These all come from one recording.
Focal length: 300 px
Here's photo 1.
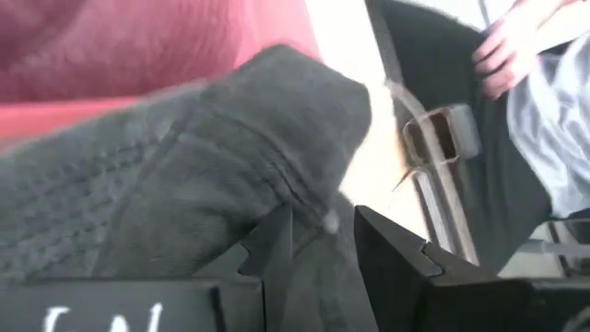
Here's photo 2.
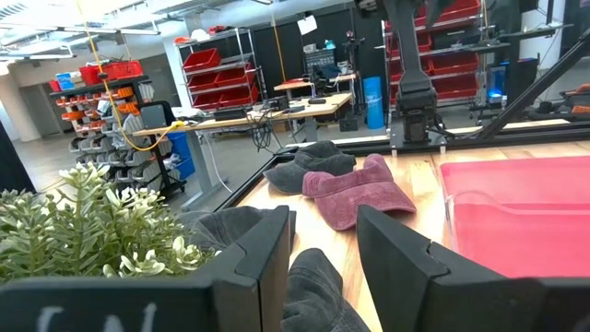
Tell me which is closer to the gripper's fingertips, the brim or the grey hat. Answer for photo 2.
grey hat
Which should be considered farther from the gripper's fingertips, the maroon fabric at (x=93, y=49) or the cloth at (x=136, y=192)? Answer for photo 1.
maroon fabric
